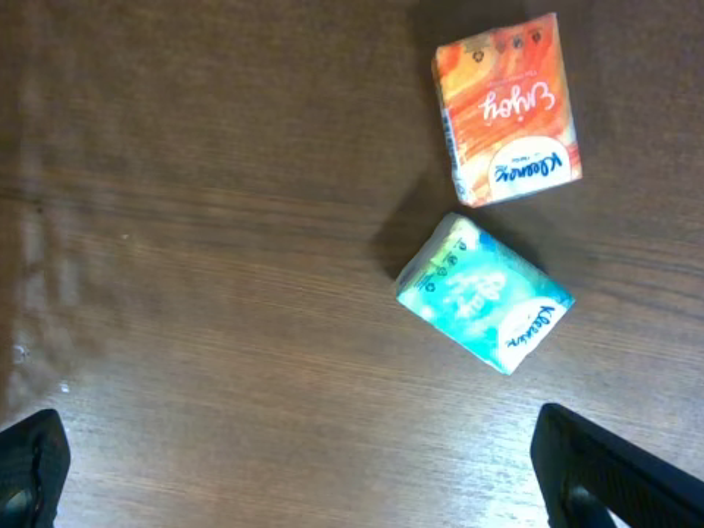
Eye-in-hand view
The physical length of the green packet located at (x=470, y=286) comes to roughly 3.0 in.
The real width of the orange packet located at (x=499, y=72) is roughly 2.2 in.
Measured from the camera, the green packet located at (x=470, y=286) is 9.3 in away.
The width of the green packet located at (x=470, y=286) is 2.1 in.
